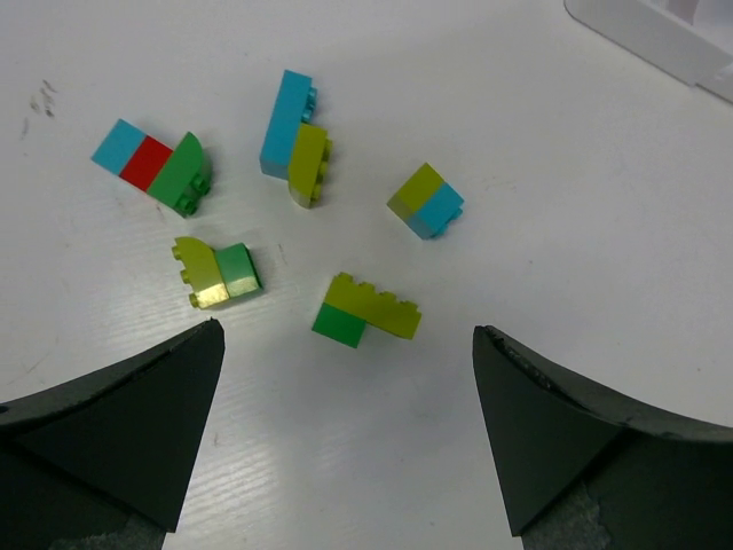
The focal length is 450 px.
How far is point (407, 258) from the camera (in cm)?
32.8
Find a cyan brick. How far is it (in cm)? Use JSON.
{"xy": [296, 100], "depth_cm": 29.2}
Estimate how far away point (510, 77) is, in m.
0.351
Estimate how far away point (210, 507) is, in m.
0.296
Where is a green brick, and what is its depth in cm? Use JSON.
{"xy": [341, 327], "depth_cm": 28.7}
